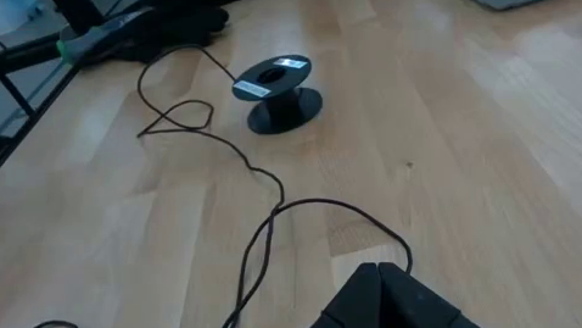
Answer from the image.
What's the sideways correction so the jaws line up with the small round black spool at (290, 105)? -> 5.3 cm left
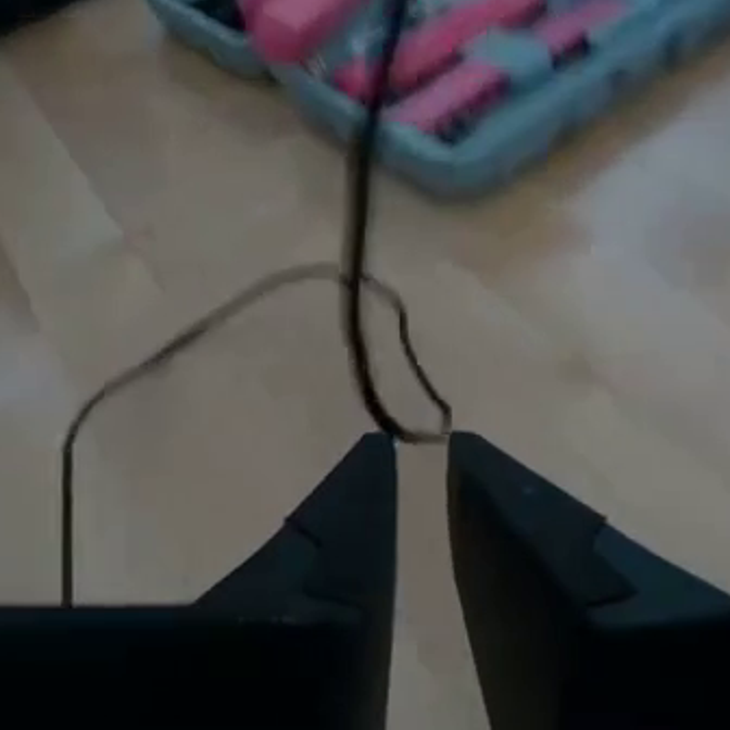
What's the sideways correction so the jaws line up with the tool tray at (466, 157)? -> 2.6 cm right
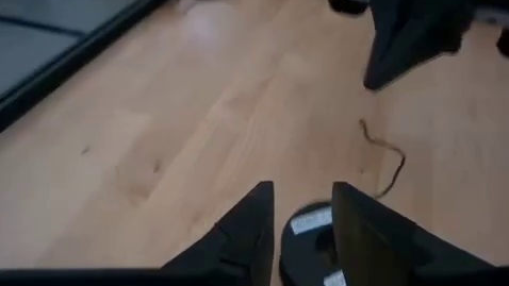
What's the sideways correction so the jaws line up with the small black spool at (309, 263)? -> 1.0 cm right
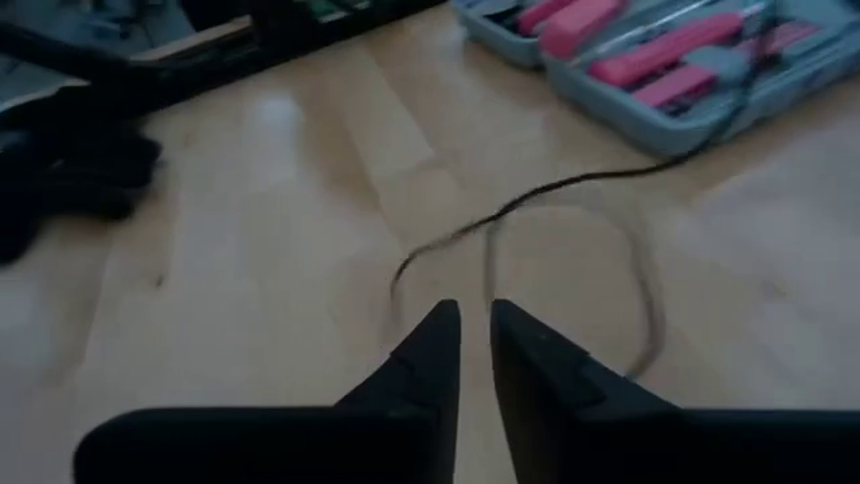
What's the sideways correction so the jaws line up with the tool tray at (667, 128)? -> 10.1 cm right
